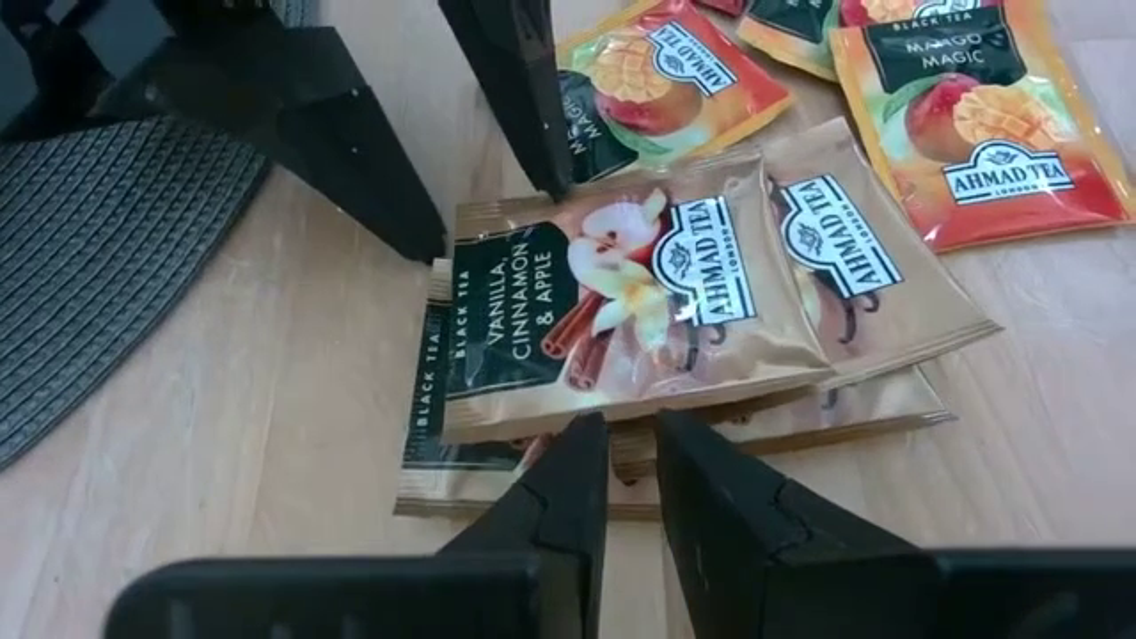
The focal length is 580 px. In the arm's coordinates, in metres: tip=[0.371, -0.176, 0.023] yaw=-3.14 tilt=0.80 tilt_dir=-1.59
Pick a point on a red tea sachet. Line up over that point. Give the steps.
Red tea sachet: at (996, 160)
Where the gripper would land: (619, 447)
Error right in the picture ≈ 0.105 m
Error up in the picture ≈ 0.078 m
Picture right, in the arm's axes = (cos(yaw), sin(yaw)) = (cos(-3.14), sin(-3.14)) = (-1.000, -0.002)
Picture up, in the arm's axes = (-sin(yaw), cos(yaw)) = (0.002, -1.000)
Move = error right * picture right + error up * picture up = 0.105 * (-1.000, -0.002) + 0.078 * (0.002, -1.000) = (-0.105, -0.078) m
Target = tip + move = (0.371, -0.176) + (-0.105, -0.078) = (0.266, -0.254) m
Distance to move = sqrt((-0.105)^2 + (-0.078)^2) = 0.131 m
Lined up to begin with (within 0.02 m)? 0.131 >= 0.02, so no
